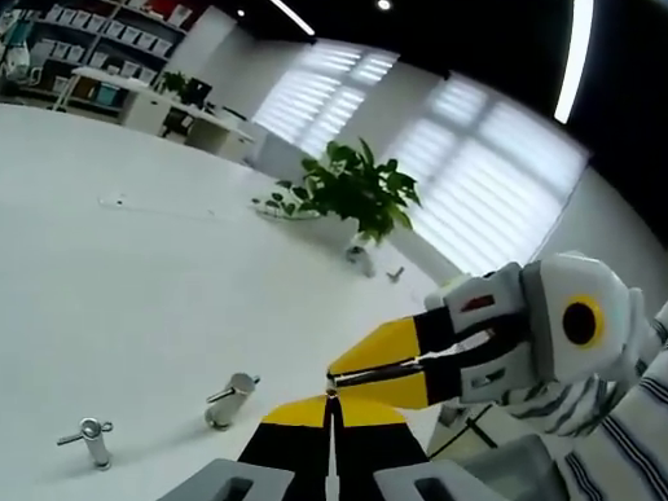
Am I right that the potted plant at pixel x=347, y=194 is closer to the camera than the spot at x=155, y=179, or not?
No.
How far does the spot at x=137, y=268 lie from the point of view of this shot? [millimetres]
282
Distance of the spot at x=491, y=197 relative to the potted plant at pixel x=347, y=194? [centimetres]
194.3
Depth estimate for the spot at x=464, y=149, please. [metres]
2.332
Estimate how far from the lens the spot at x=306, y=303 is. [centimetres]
48.9
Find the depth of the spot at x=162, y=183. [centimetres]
52.5
